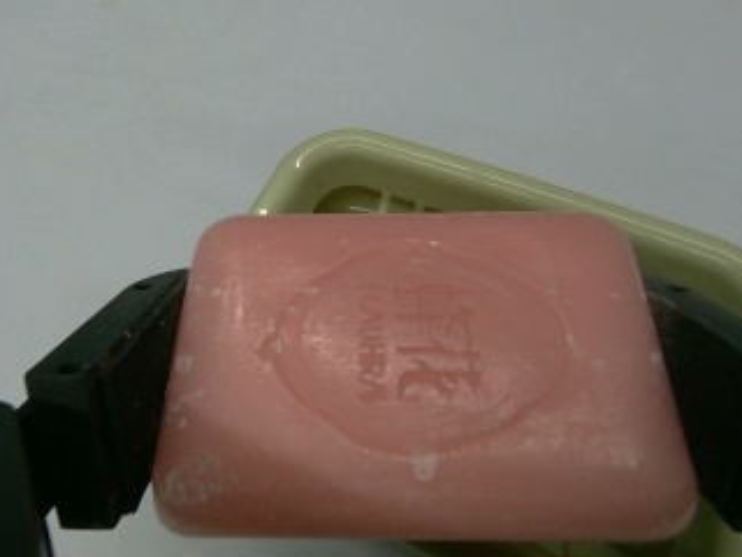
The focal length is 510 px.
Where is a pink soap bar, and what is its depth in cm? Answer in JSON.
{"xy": [418, 395], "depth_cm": 6.9}
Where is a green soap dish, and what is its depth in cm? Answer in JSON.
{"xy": [358, 170], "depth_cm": 13.4}
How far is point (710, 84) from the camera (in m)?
0.168
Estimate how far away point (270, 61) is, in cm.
19.3
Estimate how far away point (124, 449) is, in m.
0.069
